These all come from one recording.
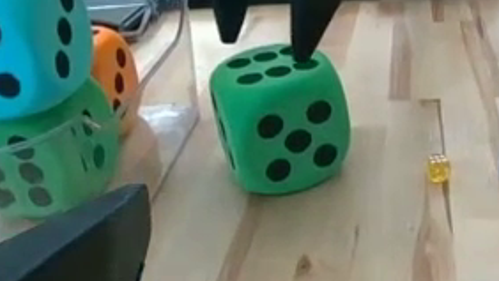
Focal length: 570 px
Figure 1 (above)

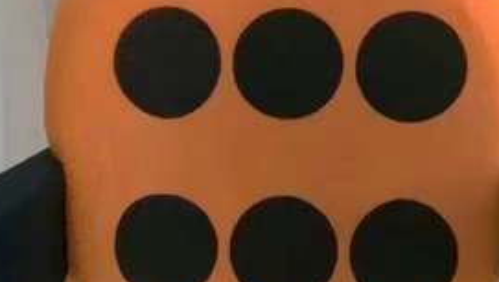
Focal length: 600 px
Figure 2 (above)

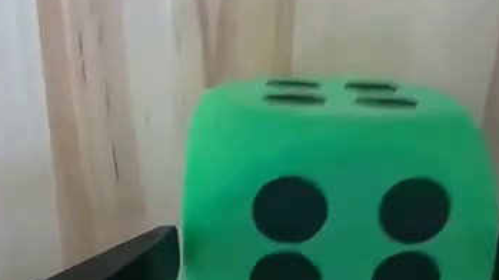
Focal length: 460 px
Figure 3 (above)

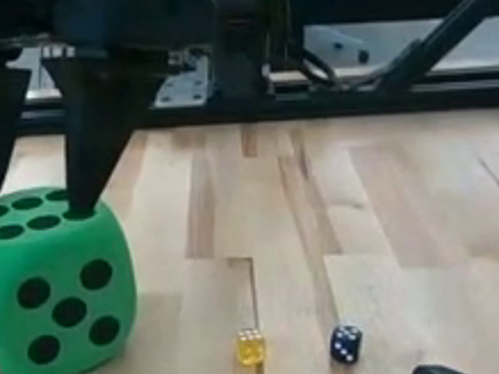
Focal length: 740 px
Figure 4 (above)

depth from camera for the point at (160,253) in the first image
36.0 centimetres
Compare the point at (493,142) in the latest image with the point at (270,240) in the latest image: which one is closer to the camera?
The point at (270,240) in the latest image
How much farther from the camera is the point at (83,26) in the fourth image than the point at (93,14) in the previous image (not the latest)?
12.2 centimetres
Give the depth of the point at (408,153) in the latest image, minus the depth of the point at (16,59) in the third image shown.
48.0 centimetres
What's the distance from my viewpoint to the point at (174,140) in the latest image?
71.2 centimetres
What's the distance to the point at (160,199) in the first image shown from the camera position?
41.1 centimetres
